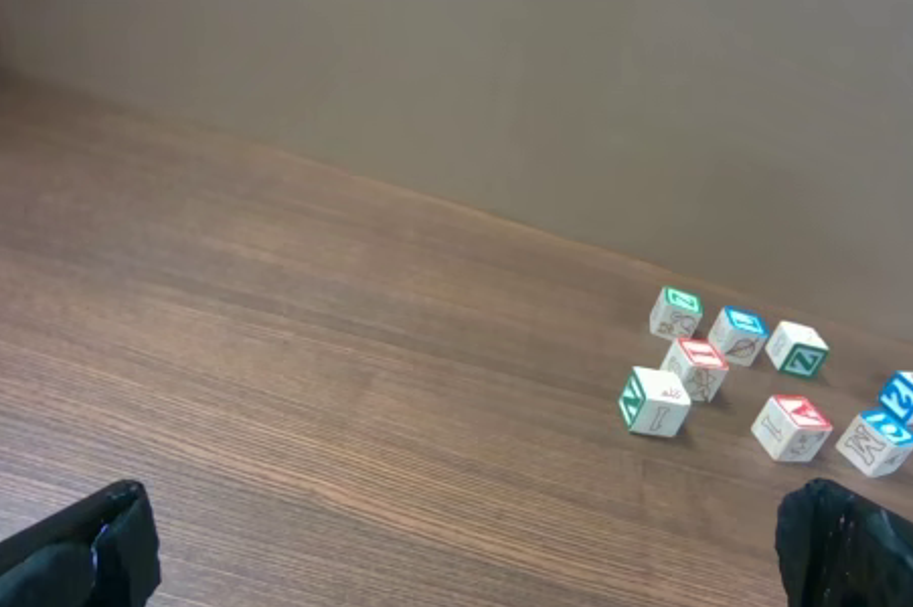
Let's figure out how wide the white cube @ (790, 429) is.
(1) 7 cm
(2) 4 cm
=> 2
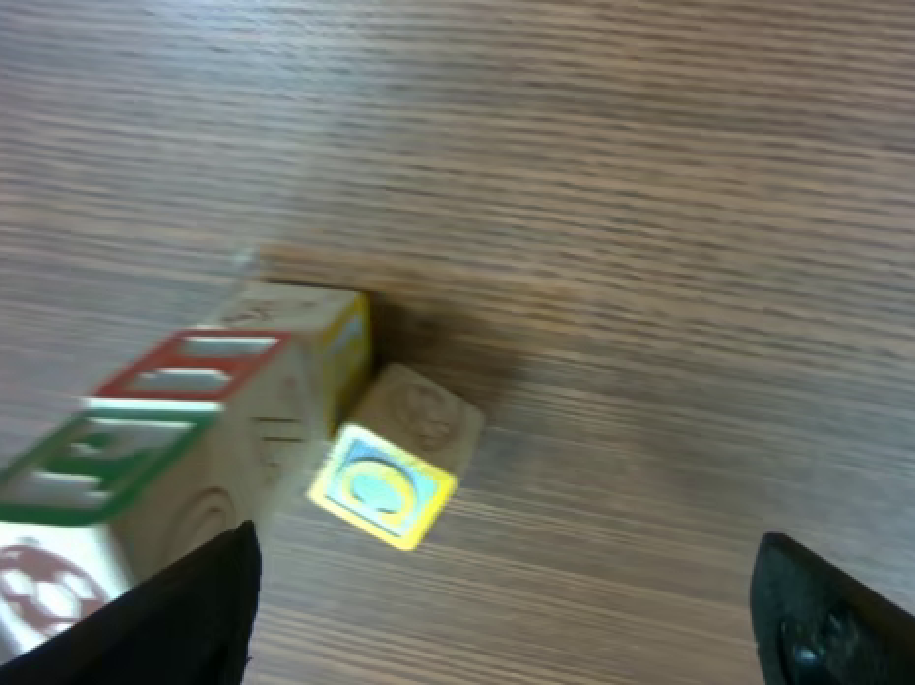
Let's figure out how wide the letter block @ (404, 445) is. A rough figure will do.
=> 3 cm
